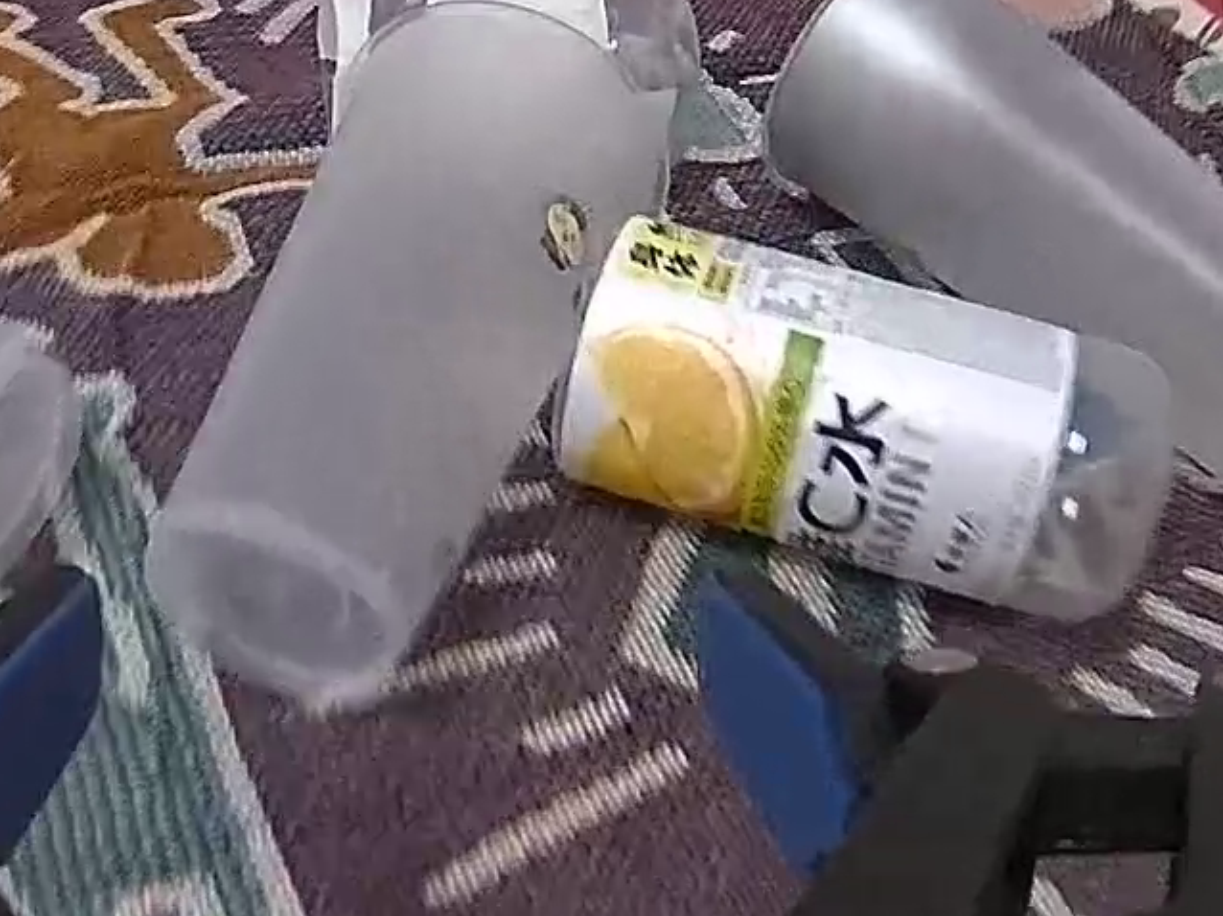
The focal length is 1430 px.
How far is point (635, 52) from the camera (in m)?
0.380
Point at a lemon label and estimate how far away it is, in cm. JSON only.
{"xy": [779, 397], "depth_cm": 28.1}
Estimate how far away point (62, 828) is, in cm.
25.4
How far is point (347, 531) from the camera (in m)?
0.259
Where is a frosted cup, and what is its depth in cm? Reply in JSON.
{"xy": [416, 319], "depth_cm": 29.6}
